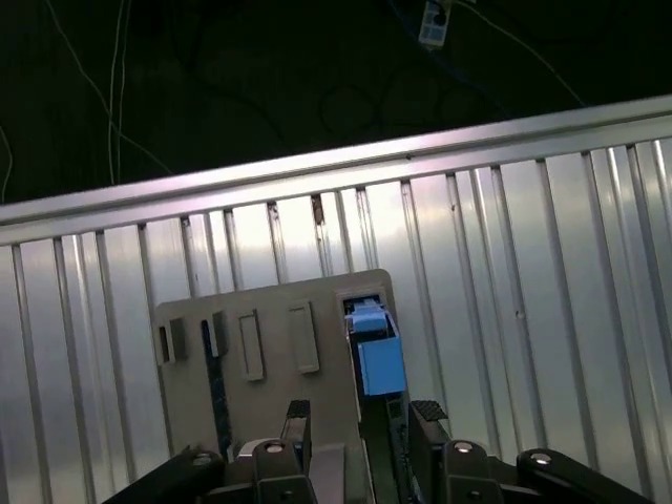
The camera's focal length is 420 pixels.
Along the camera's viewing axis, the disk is 20.3 centimetres out.
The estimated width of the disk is 2.2 centimetres.
